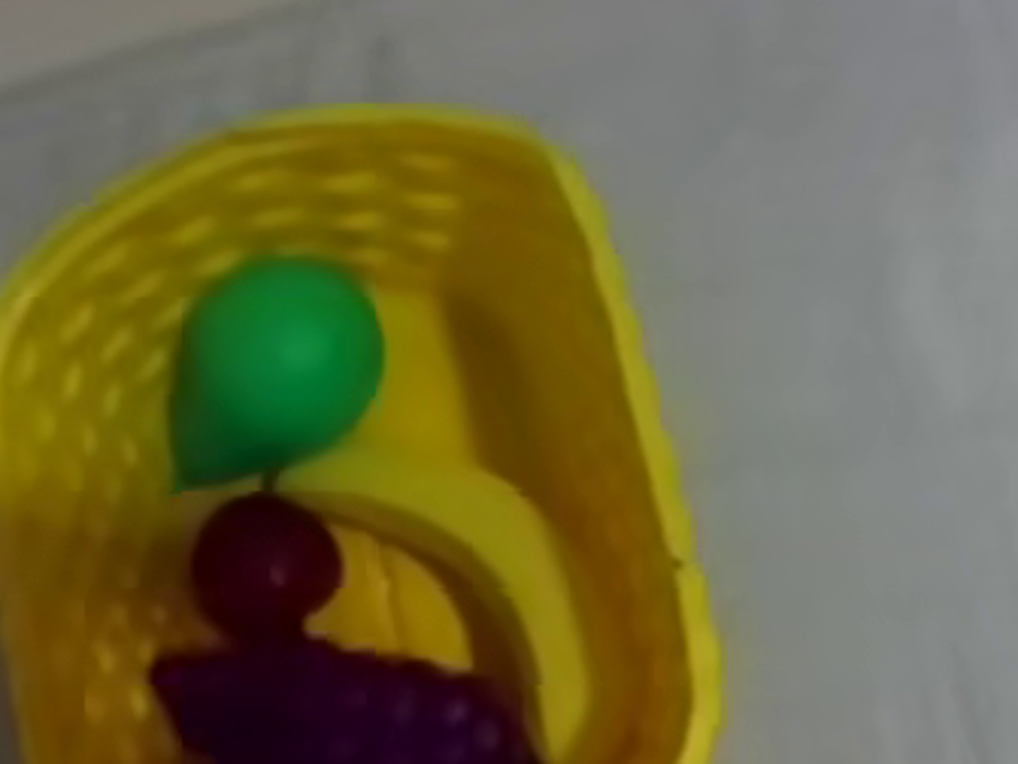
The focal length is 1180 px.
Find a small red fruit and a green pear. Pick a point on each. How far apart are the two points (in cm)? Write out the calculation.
Small red fruit: at (265, 559), depth ≈ 37.7 cm
Green pear: at (280, 365), depth ≈ 37.7 cm
Difference across the image ≈ 6.3 cm
Depth difference = 37.7 - 37.7 = 0.0 cm
Total distance = √(difference across the image² + depth difference²) = √(6.3² + 0.0²) = 6.3 cm
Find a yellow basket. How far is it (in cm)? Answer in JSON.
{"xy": [56, 695], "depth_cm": 32.3}
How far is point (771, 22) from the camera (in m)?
0.42
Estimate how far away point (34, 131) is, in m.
0.48
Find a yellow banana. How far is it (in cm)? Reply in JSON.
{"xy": [471, 559], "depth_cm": 38.3}
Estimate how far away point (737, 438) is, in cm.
40.6
